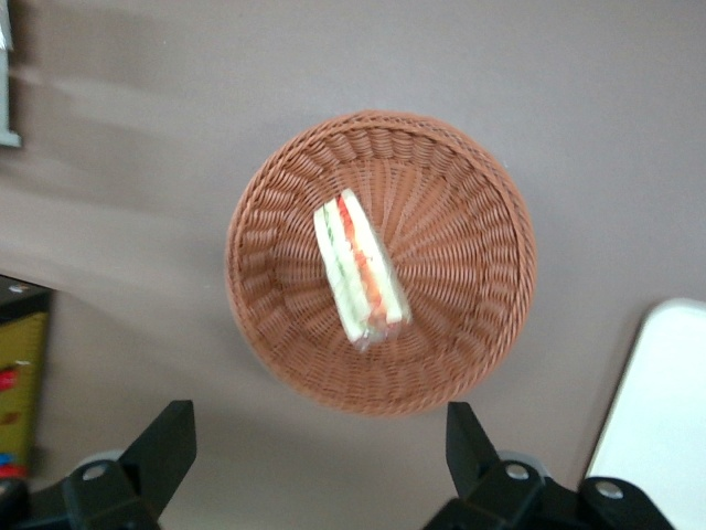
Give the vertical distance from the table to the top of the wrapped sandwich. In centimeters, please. 13.1
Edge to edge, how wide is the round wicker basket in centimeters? 28.9
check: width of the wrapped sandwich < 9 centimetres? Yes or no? yes
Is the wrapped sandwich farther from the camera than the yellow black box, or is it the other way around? yellow black box
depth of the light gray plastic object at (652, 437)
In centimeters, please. 47.2
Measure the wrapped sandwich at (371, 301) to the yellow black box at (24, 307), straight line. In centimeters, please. 37.2
